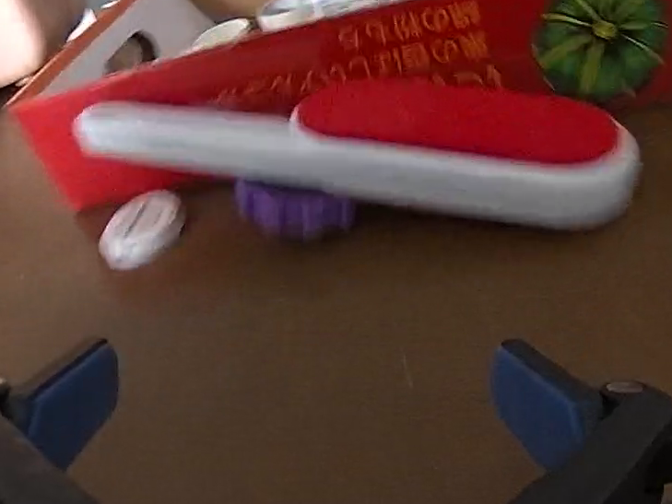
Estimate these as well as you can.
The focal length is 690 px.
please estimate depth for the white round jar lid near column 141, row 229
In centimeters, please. around 30.6 centimeters
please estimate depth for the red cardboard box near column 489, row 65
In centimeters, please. around 27.0 centimeters
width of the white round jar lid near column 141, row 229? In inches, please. around 1.8 inches
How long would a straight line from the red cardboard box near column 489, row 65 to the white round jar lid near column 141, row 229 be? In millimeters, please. around 169 millimeters
